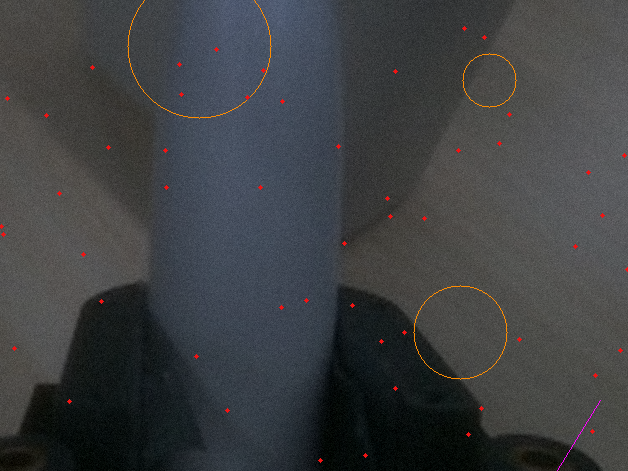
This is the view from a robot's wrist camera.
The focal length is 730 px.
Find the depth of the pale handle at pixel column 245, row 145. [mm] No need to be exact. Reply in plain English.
86mm.

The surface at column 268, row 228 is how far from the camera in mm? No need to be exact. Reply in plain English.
Roughly 87mm from the viewpoint.

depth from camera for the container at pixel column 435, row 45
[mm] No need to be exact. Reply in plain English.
195mm, roughly.

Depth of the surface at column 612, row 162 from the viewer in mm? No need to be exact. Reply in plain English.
318mm, roughly.

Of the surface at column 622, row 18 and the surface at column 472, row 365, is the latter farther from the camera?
No

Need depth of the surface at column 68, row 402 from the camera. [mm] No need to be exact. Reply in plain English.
Around 68mm.

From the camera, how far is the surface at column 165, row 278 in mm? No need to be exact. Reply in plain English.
The depth is 89mm.

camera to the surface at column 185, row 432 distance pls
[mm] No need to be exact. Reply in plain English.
It's about 81mm away.

